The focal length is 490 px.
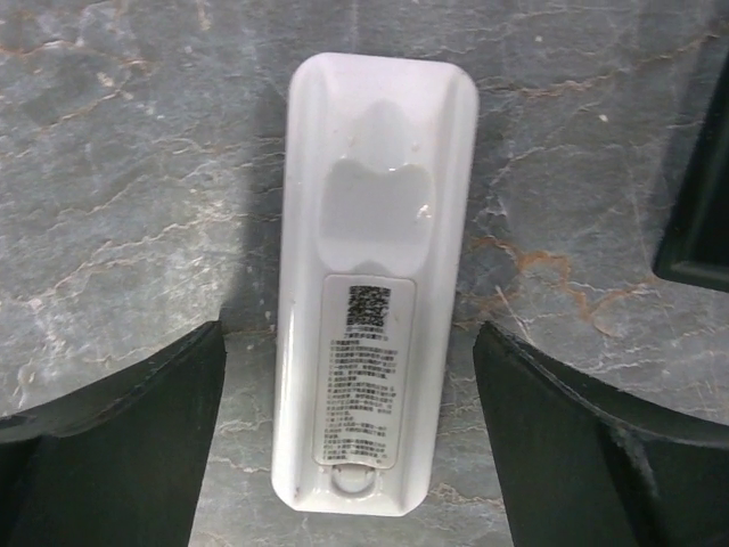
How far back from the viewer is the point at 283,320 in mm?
138

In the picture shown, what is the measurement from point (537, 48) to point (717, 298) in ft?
0.316

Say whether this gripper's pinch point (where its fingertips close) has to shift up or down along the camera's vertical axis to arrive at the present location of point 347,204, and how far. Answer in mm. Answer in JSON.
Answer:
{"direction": "up", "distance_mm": 35}

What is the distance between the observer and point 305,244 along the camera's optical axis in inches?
5.10

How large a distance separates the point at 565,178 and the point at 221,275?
4.21 inches

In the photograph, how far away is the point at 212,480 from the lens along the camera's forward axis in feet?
0.543

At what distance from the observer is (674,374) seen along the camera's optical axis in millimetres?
161

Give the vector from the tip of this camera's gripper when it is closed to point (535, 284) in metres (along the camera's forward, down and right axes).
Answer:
(0.004, -0.014, 0.057)

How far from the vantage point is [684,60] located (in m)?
0.140

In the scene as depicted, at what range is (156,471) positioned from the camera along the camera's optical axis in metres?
0.096

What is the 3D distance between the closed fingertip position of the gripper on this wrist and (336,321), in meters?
0.020

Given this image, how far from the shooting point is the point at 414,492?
14.7cm

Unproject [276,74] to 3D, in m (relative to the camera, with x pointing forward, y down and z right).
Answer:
(0.137, -0.056, -0.025)

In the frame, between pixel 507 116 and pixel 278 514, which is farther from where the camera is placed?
pixel 278 514

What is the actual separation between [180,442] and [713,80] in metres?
0.171

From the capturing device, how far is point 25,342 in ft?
0.500

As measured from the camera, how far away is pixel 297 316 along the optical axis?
133 millimetres

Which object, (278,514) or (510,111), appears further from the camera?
(278,514)

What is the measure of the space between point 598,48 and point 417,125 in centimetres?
6.1

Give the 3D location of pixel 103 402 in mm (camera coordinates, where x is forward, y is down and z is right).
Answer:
(85, 23, -46)

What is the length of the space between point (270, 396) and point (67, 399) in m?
0.077

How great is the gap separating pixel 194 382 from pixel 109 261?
5.6 centimetres

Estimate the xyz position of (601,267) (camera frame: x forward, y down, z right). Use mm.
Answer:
(153, -2, 73)

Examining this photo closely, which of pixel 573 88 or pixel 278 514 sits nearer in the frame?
pixel 573 88

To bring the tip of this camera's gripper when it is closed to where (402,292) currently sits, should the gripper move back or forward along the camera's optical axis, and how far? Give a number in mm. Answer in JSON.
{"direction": "back", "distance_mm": 21}
